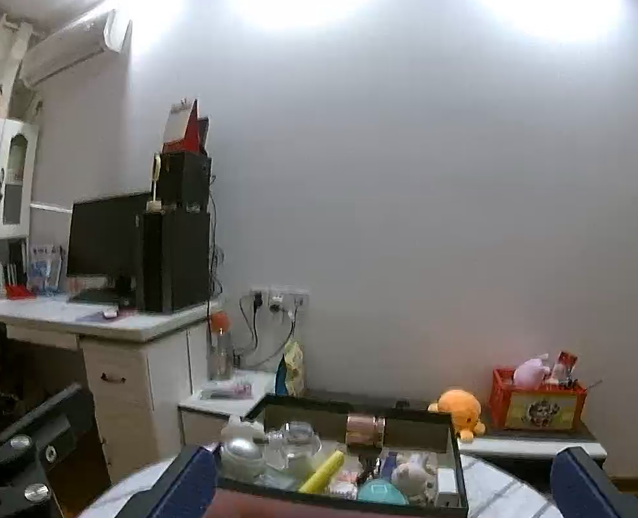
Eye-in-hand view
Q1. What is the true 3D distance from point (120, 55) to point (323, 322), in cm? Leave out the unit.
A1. 179.9

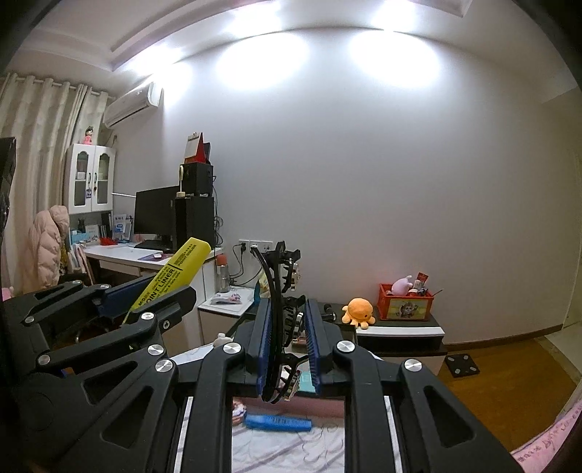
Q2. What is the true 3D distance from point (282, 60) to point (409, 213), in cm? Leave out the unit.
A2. 142.8

